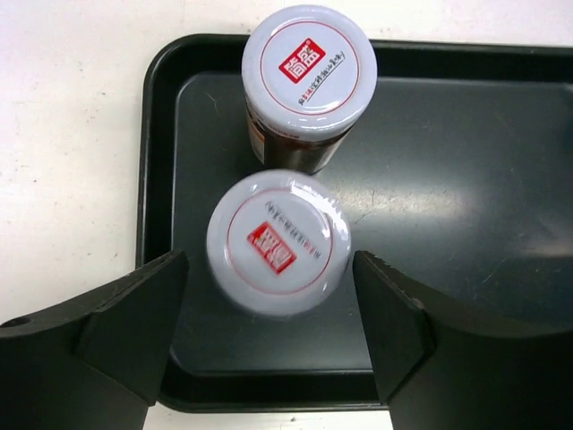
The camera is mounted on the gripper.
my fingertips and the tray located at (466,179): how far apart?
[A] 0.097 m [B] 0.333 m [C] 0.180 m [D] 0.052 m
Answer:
C
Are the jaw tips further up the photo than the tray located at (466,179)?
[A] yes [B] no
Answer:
B
